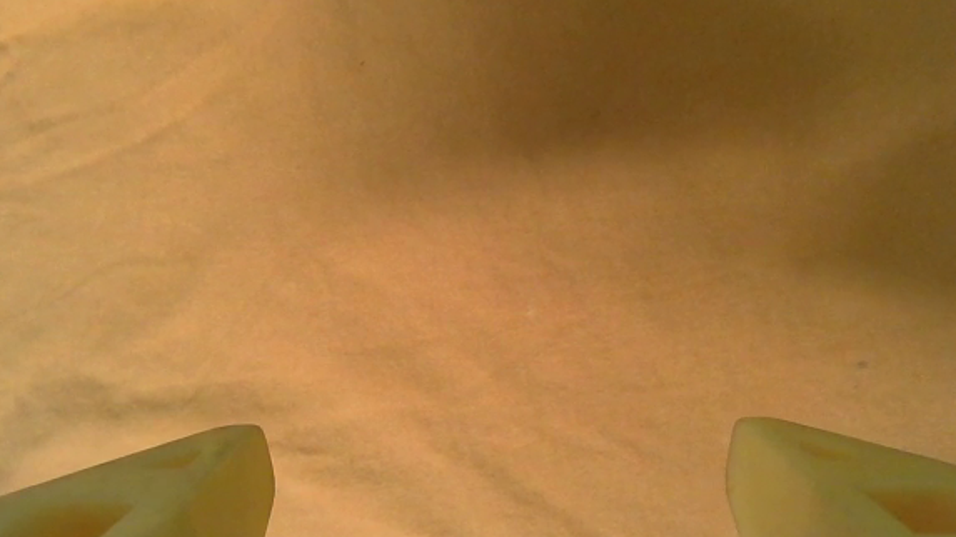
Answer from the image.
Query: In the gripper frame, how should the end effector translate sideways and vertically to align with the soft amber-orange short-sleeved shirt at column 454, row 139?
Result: The gripper should go 0.9 cm to the left and 2.3 cm up.
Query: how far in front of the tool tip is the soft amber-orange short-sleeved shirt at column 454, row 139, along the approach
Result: Around 6.9 cm to go.
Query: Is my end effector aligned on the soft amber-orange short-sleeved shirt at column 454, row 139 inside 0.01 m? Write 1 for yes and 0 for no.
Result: 0
